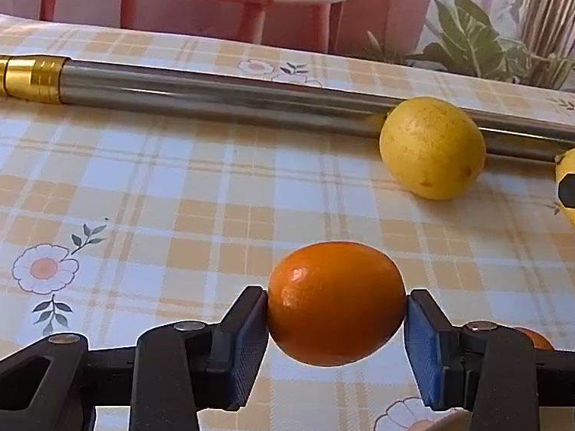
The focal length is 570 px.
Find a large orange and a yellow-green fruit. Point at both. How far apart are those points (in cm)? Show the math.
Large orange: at (337, 298), depth ≈ 13.1 cm
Yellow-green fruit: at (429, 143), depth ≈ 29.9 cm
Difference across the image ≈ 6.6 cm
Depth difference = 29.9 - 13.1 = 16.8 cm
Total distance = √(difference across the image² + depth difference²) = √(6.6² + 16.8²) = 18.0 cm
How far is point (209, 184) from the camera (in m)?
0.30
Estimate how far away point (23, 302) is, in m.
0.21
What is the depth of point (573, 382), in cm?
9.0
